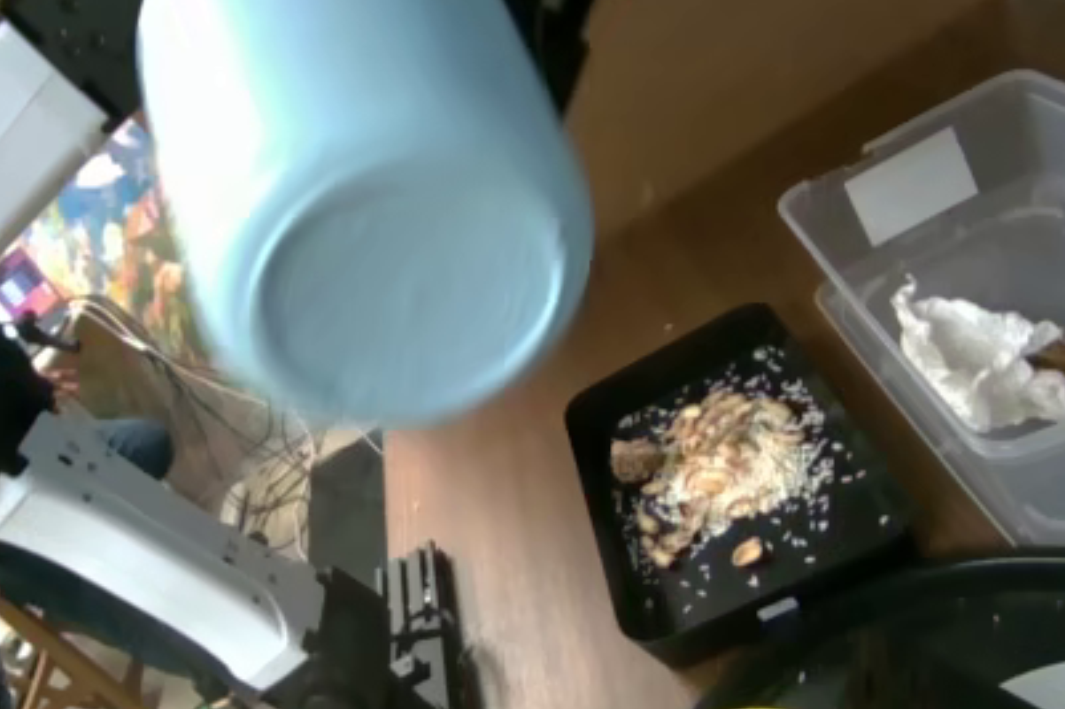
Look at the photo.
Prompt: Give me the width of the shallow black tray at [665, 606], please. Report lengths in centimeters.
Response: 19.6

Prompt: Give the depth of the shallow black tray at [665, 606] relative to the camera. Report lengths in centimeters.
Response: 57.8

